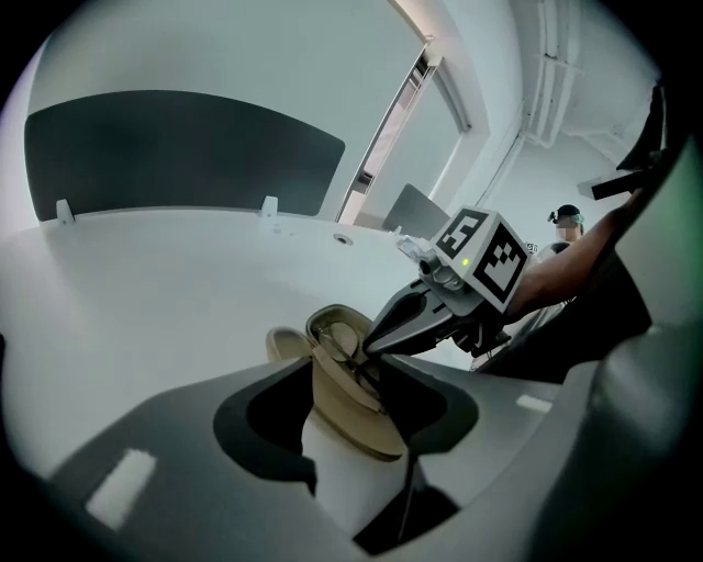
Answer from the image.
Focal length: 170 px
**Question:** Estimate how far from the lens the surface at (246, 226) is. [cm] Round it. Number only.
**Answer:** 34

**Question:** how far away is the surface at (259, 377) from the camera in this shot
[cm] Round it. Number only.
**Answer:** 6

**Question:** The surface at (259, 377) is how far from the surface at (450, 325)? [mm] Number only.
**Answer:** 150

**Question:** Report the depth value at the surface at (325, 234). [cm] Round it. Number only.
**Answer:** 48

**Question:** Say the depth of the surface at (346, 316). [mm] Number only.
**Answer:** 223

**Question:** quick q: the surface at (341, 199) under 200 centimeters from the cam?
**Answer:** yes

